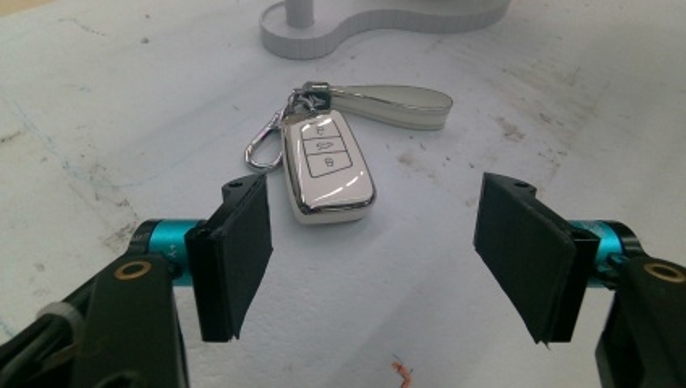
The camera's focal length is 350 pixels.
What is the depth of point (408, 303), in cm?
15.5
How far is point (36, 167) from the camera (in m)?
0.184
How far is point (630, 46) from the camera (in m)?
0.292
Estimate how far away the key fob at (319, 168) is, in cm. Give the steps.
Real size ~ 3.9 cm
Opposite edges: (285, 174), (363, 161)
Apparent size = sqrt((363 - 285)**2 + (174 - 161)**2) = 79 px
Depth = focal length * real size / apparent size = 350 * 3.9 / 79 = 17.3 cm
